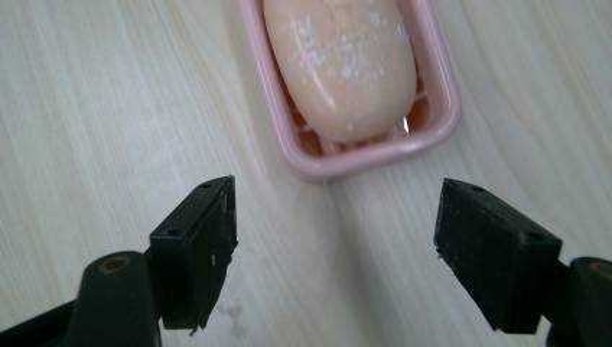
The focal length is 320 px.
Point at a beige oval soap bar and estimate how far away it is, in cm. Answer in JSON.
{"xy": [338, 39], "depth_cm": 13.0}
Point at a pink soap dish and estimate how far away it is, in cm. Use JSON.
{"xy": [324, 159], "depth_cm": 13.8}
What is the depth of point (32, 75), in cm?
17.6
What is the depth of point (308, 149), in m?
0.142
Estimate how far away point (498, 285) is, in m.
0.070
